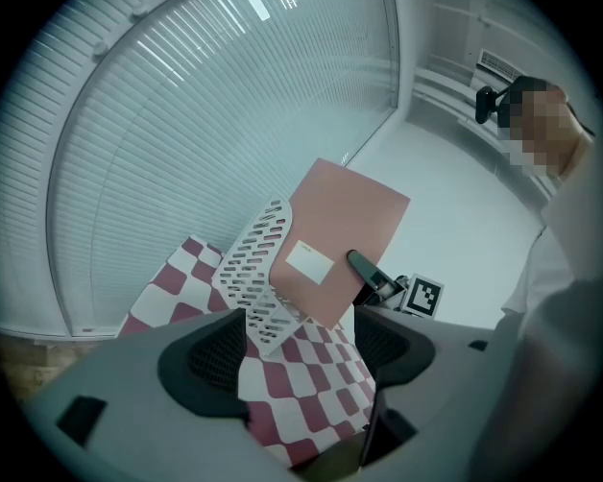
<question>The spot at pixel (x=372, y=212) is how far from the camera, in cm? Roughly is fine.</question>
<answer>Roughly 27 centimetres.</answer>
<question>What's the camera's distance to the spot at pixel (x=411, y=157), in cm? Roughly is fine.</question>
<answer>Close to 96 centimetres.</answer>
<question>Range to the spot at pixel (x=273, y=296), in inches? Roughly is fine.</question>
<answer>I'd estimate 12 inches.</answer>
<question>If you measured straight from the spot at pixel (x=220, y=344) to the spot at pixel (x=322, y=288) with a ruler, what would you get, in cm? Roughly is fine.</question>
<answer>Approximately 24 centimetres.</answer>
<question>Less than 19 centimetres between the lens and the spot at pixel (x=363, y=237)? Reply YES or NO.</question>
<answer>NO.</answer>
